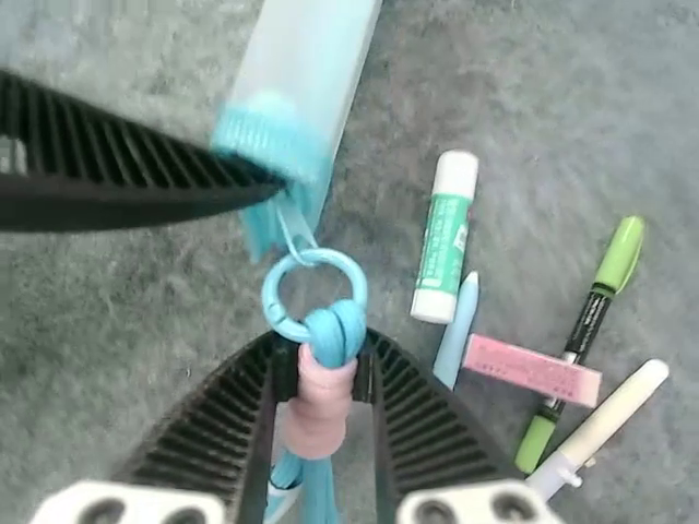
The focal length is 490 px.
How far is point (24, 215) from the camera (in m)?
0.091
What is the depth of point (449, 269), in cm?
22.3
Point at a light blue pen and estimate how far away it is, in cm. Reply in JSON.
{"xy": [450, 355], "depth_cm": 22.5}
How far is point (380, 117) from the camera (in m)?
0.252
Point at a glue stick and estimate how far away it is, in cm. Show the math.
Pixel: (457, 166)
Edge pixels: (431, 321), (461, 151)
Size in pixels = √((461 - 431)² + (321 - 151)²) = 173 px
Actual size ≈ 8.3 cm
Distance from the camera = focal length × actual size / size in pixels = 490 × 8.3 / 173 = 23.5 cm
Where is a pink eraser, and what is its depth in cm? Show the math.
Pixel: (571, 382)
Edge pixels: (466, 350), (597, 391)
Size in pixels = √((597 - 466)² + (391 - 350)²) = 137 px
Actual size ≈ 5.9 cm
Distance from the camera = focal length × actual size / size in pixels = 490 × 5.9 / 137 = 21.1 cm
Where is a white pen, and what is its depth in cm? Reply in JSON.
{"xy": [559, 468], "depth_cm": 22.2}
